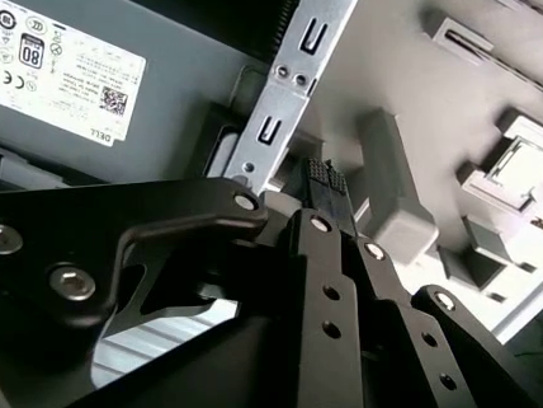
> How far away does the point at 221,37 sit from the point where this was shot (millimeters)? Reply in plain English.
192 millimeters from the camera.
> Depth to the point at 89,137, please. Give it in millimeters. Reply in plain English.
It's roughly 214 millimeters from the lens.
> What is the depth value of the point at 311,310 (millimeters)? Reply in plain English.
Roughly 86 millimeters from the viewpoint.
> Is the distance from the camera to the point at 448,68 greater than the distance to the point at 414,346? Answer yes or no.
Yes
> From the camera, how far is the point at 15,198 (millimeters)? Reply in plain English.
It's about 84 millimeters away.
> How far apart, point to point, are the point at 15,198 and the point at 311,310 (millimeters)? Reply in plain English.
They're about 53 millimeters apart.
> The point at 152,389: more than 40 millimeters from the lens or not? Answer yes or no.
Yes
